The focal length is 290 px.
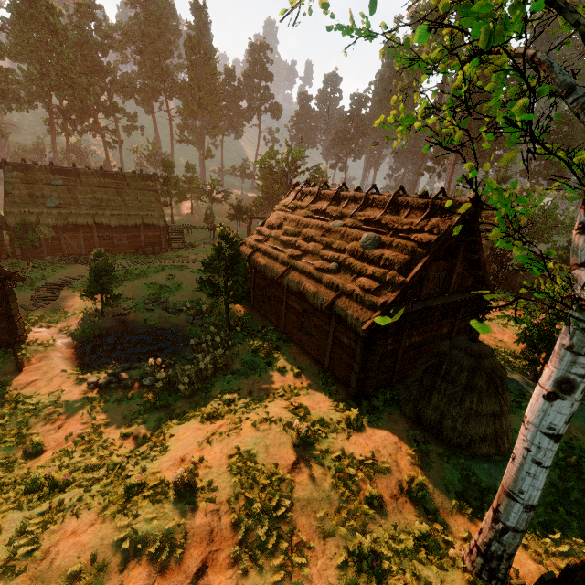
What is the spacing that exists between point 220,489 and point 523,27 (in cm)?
915

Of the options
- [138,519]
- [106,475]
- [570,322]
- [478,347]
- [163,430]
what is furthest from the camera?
[163,430]

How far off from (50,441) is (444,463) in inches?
499

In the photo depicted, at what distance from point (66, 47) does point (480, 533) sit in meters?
69.7

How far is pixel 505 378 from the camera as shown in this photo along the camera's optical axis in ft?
29.3

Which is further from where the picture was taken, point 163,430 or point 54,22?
point 54,22

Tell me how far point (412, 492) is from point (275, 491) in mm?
3527

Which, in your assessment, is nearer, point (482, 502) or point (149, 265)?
point (482, 502)

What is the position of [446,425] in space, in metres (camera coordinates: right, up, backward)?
(4.75, -4.10, -9.02)

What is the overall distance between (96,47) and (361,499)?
70603 millimetres

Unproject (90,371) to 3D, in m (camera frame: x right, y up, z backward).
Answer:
(-9.65, -3.77, -13.95)

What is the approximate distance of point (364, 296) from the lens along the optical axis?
11.0 m

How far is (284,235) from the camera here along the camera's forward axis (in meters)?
17.5

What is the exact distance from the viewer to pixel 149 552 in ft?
19.0

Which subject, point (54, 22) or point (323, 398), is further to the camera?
point (54, 22)

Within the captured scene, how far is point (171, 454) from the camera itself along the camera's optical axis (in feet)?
27.1

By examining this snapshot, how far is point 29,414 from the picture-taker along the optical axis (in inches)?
419

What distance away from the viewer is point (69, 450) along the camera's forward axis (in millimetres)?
9531

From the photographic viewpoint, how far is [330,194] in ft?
55.8

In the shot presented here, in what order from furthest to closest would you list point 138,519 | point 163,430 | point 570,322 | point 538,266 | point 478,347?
point 163,430
point 478,347
point 138,519
point 570,322
point 538,266

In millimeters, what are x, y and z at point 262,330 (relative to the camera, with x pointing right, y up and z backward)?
(-1709, -2182, -16828)

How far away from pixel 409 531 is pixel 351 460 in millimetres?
1926

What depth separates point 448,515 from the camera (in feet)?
24.0
